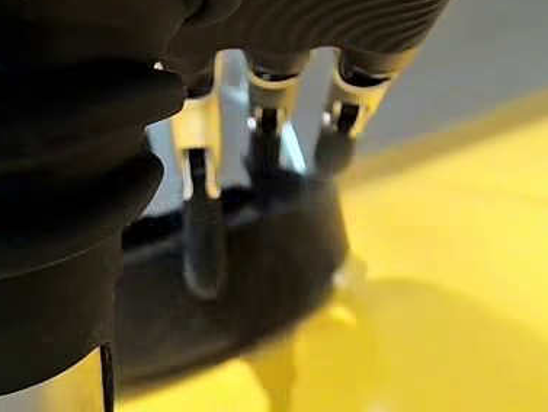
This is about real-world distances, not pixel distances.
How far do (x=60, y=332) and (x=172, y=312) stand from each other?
11.6 cm

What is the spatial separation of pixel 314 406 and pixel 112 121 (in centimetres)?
13.6

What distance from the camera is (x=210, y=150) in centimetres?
15.5

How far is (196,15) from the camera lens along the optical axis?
73 mm

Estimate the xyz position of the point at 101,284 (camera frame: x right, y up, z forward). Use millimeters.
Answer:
(-28, -13, 69)

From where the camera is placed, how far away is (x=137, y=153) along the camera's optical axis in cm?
6.8

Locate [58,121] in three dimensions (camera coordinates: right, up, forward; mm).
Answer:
(-26, 10, 50)

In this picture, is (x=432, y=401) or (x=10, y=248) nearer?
(x=10, y=248)

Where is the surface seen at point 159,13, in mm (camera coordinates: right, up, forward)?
(-16, 26, 60)

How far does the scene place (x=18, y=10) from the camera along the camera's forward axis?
0.146 feet

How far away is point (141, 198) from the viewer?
6.7 cm

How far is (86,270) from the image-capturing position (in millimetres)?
64

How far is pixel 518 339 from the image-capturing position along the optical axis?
168 millimetres

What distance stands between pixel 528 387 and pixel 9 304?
0.495 ft

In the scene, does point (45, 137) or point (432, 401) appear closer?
point (45, 137)

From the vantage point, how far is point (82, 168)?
0.06m

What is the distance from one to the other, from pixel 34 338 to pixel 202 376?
0.292 feet

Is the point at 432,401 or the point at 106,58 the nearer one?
the point at 106,58

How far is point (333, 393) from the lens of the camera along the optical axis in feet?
0.43

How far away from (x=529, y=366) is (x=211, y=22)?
148mm

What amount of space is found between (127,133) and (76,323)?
0.03 metres
